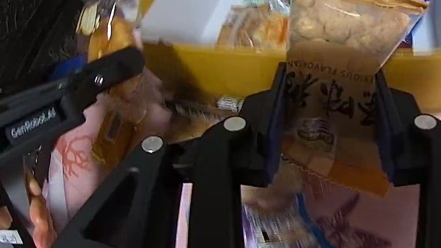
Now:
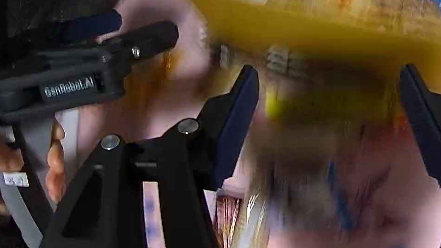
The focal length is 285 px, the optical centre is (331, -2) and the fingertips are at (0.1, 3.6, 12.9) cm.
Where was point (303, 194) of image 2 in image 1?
[276, 228]
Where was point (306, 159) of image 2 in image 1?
[274, 195]
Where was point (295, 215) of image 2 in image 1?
out of view
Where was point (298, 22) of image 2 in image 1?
[247, 62]
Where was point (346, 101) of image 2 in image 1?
[304, 134]
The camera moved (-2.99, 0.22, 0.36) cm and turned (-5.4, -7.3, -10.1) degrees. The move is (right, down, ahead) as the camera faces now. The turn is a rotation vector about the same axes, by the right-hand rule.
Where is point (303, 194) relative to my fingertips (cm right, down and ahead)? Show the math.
Same point in image 1: (276, 228)
Lens distortion: too large to triangulate
Depth by eye ≈ 20.0 cm
Right of the camera ≈ -2.4 cm
Down from the camera ≈ 16.7 cm
Offset = (right, down, depth) - fingertips = (-2.4, 16.7, 20.0) - (0.1, 3.6, 12.9) = (-2.5, 13.1, 7.1) cm
Between the fingers? no
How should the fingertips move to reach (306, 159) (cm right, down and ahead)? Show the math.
Same point in image 1: (274, 195)
Lens distortion: too large to triangulate
Depth by eye ≈ 22.5 cm
Right of the camera ≈ -2.2 cm
Down from the camera ≈ 14.5 cm
Offset = (right, down, depth) - fingertips = (-2.2, 14.5, 22.5) - (0.1, 3.6, 12.9) = (-2.3, 10.9, 9.6) cm
Between the fingers? no
